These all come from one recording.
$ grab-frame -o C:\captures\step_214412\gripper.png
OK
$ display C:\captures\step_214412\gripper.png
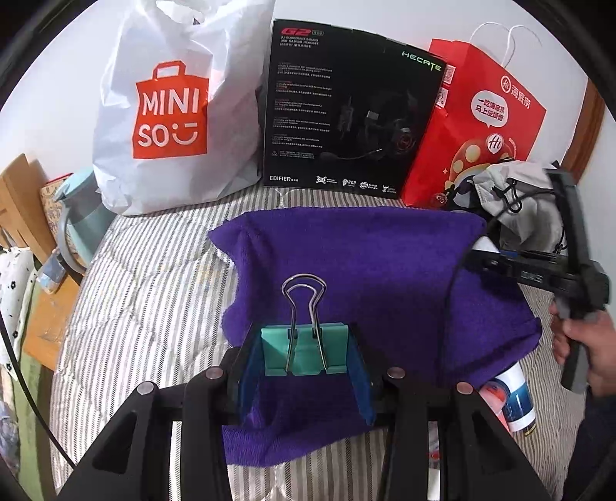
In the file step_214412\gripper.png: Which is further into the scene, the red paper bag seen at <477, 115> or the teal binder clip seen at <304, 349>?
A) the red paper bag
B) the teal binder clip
A) the red paper bag
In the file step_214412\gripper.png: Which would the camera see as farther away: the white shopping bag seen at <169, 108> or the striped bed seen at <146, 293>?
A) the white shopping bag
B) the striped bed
B) the striped bed
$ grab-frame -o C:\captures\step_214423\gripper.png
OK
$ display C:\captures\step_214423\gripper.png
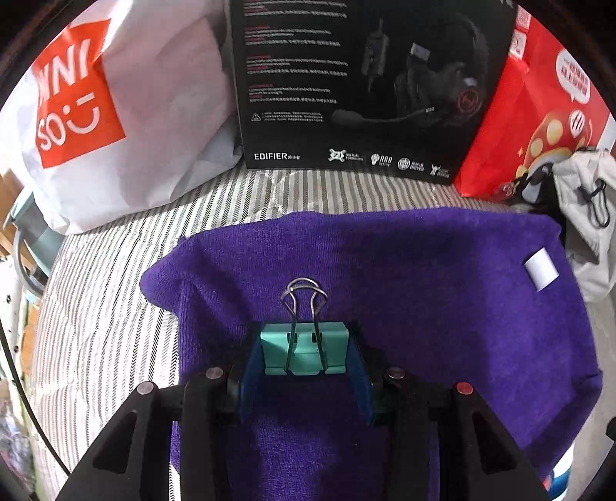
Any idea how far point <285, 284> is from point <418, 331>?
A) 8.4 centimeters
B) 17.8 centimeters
A) 8.4 centimeters
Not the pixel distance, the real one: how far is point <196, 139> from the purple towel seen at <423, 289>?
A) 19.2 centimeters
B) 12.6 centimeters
A) 19.2 centimeters
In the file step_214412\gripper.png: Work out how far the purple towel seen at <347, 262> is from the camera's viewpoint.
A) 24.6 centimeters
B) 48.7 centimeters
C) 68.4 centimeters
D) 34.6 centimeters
A) 24.6 centimeters
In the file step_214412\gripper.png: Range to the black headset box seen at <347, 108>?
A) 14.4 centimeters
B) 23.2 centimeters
B) 23.2 centimeters
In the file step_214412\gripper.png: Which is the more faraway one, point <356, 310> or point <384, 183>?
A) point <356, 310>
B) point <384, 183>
B) point <384, 183>
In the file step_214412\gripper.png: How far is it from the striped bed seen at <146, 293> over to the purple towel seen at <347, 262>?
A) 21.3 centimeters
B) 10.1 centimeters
A) 21.3 centimeters
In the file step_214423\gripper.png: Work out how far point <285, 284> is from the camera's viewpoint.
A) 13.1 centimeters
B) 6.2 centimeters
A) 13.1 centimeters
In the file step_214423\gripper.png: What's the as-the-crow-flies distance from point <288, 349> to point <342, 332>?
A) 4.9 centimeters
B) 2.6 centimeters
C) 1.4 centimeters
B) 2.6 centimeters
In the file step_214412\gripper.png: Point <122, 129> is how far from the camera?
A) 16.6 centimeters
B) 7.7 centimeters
A) 16.6 centimeters
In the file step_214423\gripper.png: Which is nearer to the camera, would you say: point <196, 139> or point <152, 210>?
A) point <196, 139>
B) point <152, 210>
A) point <196, 139>
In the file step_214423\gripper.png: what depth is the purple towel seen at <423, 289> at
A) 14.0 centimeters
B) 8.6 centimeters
A) 14.0 centimeters
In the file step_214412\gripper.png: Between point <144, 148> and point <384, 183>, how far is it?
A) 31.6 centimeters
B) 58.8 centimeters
A) 31.6 centimeters
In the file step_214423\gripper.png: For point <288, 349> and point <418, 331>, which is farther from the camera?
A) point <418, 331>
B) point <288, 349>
A) point <418, 331>
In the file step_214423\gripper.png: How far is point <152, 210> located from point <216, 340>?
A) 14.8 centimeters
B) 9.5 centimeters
A) 14.8 centimeters
